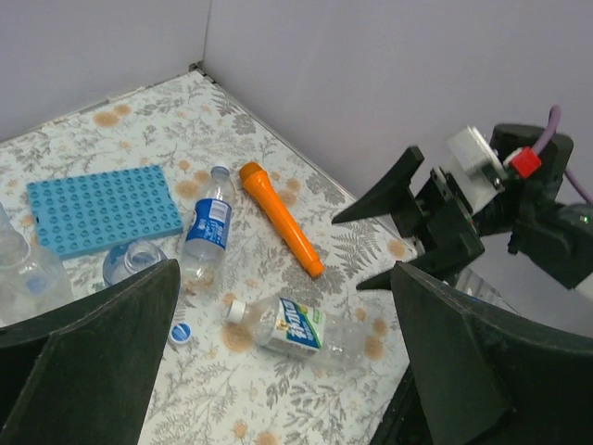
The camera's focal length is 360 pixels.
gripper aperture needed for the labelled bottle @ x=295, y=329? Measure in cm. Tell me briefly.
7.0 cm
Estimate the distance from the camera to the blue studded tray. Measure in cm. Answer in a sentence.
That's 52.0 cm.
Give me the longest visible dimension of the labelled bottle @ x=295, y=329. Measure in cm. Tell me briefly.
19.8 cm end to end.
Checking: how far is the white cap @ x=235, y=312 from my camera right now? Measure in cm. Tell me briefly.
Close to 49.0 cm.
